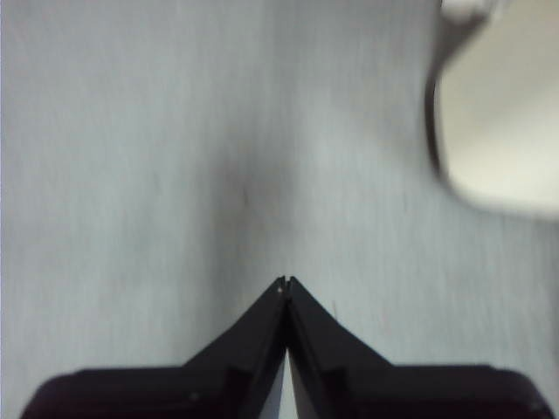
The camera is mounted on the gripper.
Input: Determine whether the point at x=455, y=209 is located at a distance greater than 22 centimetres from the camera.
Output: yep
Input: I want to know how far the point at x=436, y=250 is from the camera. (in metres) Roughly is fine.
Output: ~0.36 metres
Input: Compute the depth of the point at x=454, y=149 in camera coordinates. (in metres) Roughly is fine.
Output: ~0.34 metres
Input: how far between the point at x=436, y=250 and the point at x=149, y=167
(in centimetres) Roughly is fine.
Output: ~26 centimetres
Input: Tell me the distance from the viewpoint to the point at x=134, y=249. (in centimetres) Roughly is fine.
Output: ~31 centimetres
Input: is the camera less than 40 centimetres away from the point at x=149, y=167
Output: yep
